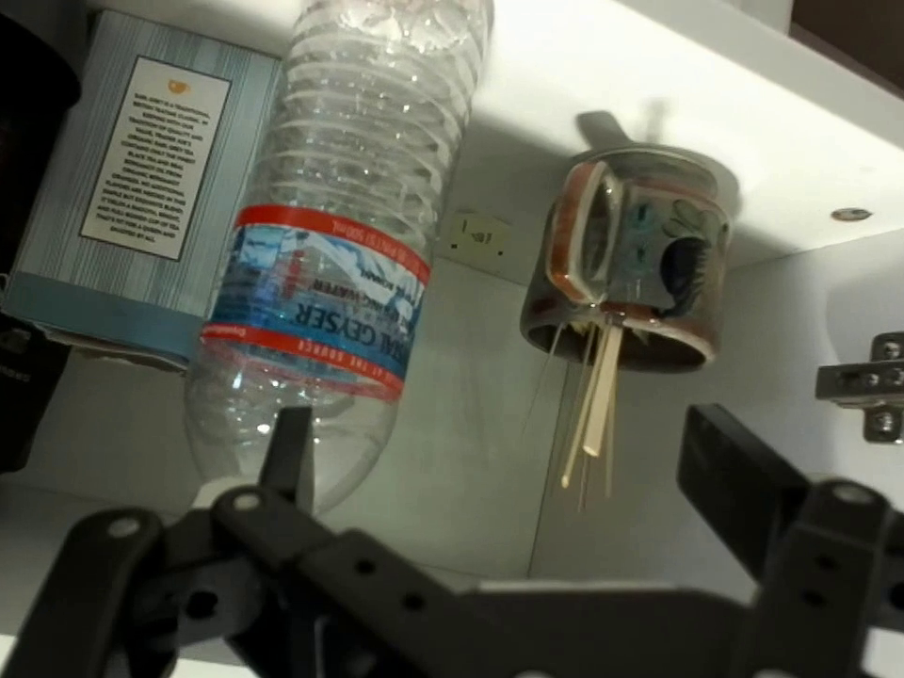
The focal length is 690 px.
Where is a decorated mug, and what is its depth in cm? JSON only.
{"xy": [669, 244], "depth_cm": 26.5}
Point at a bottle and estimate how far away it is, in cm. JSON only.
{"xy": [360, 140], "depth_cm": 19.9}
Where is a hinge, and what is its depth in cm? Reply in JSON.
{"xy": [891, 386], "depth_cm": 27.9}
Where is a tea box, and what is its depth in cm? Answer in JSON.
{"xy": [152, 169], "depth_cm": 27.3}
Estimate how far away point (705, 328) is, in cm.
26.7
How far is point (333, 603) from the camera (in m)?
0.087
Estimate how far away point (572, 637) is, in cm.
8.6
